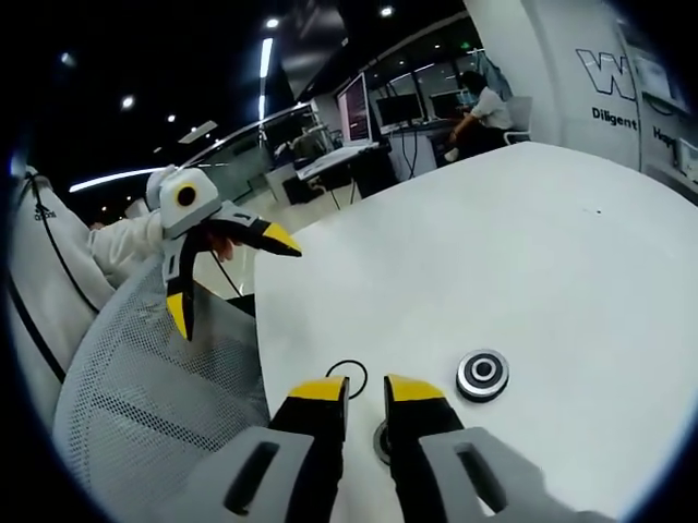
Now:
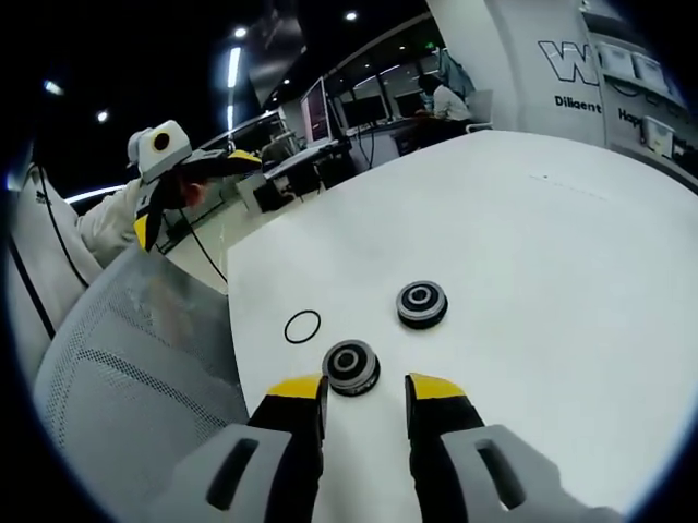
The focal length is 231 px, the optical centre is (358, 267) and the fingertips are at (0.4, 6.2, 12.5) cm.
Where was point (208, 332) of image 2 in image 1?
[233, 357]
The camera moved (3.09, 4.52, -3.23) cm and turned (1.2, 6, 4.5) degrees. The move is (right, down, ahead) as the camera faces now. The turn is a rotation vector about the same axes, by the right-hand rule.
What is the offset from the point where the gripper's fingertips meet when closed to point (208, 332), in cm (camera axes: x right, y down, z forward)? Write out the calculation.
Match in image 1: (233, 357)
Lens distortion: too large to triangulate
Estimated depth ≈ 25.7 cm
Right of the camera ≈ -20.3 cm
Down from the camera ≈ 8.9 cm
Offset = (right, down, depth) - fingertips = (-20.3, 8.9, 25.7) - (0.4, 6.2, 12.5) = (-20.7, 2.7, 13.2) cm
Is that point where the fingertips would close? no
